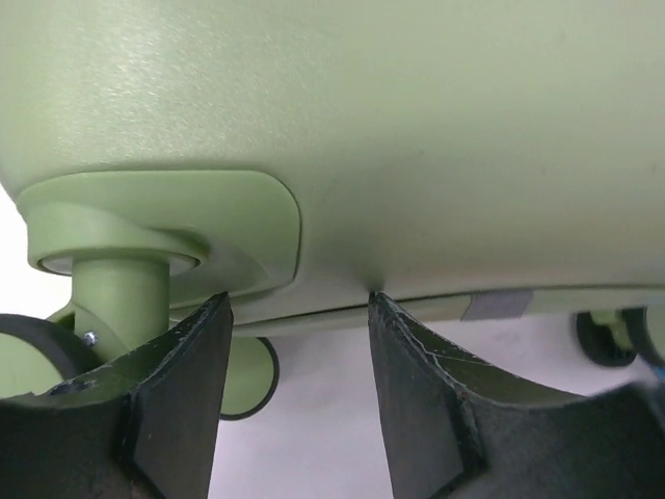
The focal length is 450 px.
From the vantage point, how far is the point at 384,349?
11.9 centimetres

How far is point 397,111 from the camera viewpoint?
0.109 metres

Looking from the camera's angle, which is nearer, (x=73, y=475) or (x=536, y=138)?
(x=73, y=475)

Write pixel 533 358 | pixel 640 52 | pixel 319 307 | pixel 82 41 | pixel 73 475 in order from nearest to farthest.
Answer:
pixel 73 475 → pixel 82 41 → pixel 640 52 → pixel 319 307 → pixel 533 358

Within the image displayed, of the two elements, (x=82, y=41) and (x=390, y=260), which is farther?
(x=390, y=260)

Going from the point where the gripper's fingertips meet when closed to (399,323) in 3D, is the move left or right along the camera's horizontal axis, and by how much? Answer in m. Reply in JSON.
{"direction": "right", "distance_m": 0.028}

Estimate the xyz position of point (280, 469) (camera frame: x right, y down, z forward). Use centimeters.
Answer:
(-3.5, 14.6, 29.5)

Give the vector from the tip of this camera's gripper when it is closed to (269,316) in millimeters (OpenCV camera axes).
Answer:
(-11, 7, 12)

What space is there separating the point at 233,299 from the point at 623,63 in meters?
0.127

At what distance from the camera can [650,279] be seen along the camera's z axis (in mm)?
168

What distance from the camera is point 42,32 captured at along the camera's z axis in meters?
0.098

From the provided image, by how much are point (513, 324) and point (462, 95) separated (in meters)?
0.280

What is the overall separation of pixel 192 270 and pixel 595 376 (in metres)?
0.347

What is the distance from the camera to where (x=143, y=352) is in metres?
0.090

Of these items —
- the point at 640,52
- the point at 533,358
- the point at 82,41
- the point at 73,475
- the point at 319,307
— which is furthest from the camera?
the point at 533,358

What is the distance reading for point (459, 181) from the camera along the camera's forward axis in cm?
11.9

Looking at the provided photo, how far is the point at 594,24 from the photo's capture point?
0.115 meters

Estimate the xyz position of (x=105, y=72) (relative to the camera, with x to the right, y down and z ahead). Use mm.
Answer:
(-52, -40, 98)

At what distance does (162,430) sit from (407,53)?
0.096 m

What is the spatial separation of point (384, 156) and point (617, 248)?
3.39 inches

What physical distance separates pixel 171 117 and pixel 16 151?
40mm

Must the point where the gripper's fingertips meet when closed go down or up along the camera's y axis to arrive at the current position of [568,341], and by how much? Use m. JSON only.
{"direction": "down", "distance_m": 0.054}

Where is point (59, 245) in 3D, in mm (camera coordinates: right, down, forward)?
(-66, -1, 104)

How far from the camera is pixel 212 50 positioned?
0.100 meters

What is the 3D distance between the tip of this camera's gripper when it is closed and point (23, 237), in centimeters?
24.6

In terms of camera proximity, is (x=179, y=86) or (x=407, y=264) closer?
(x=179, y=86)

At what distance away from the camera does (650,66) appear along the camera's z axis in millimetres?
119
